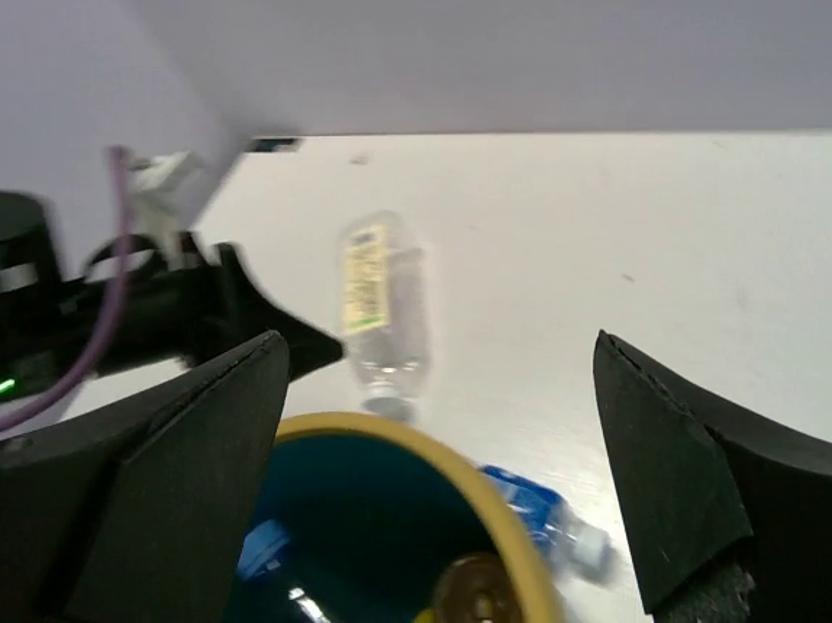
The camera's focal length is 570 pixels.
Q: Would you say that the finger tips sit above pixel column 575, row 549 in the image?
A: Yes.
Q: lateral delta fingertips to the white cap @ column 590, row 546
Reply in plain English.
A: Seen from the wrist camera, the white cap @ column 590, row 546 is offset from the fingertips by 10.9 centimetres right.
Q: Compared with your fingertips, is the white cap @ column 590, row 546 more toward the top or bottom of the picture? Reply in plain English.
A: The white cap @ column 590, row 546 is nearer the bottom of the picture than the fingertips.
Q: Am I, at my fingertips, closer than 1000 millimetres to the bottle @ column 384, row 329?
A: Yes.
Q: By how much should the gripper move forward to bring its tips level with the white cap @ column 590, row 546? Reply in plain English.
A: Along where the gripper points, the separation between its tips and the white cap @ column 590, row 546 is 4.3 centimetres.
